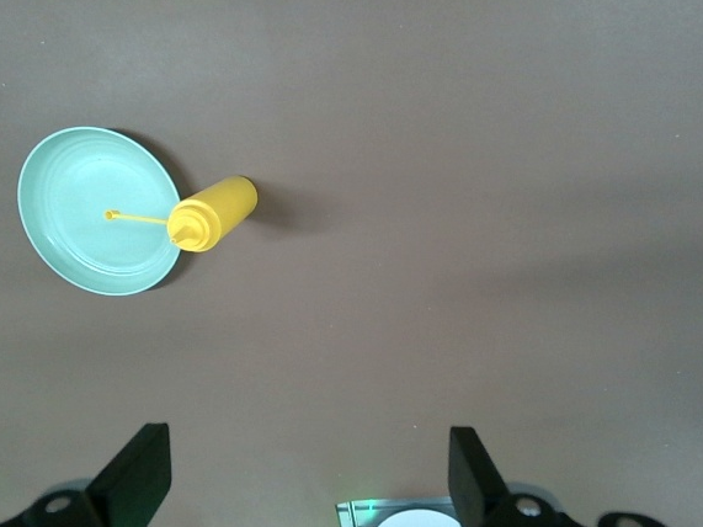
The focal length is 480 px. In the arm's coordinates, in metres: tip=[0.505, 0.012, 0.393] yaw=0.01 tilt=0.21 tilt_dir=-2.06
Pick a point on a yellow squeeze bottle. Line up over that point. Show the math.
Yellow squeeze bottle: at (203, 217)
Where the gripper would land: (368, 214)
Gap right in the image ≈ -0.131 m
Gap up in the image ≈ 0.025 m
Image right, in the arm's axes = (cos(yaw), sin(yaw)) = (cos(0.01), sin(0.01)) = (1.000, 0.010)
Image up, in the arm's axes = (-sin(yaw), cos(yaw)) = (-0.010, 1.000)
Move = gap right · image right + gap up · image up = -0.131 · (1.000, 0.010) + 0.025 · (-0.010, 1.000) = (-0.131, 0.024) m
Target = tip + move = (0.505, 0.012) + (-0.131, 0.024) = (0.374, 0.036) m
Length of the move = √((-0.131)² + 0.024²) = 0.133 m
Lined up before moving (within 0.02 m)? 0.133 ≥ 0.02, so no
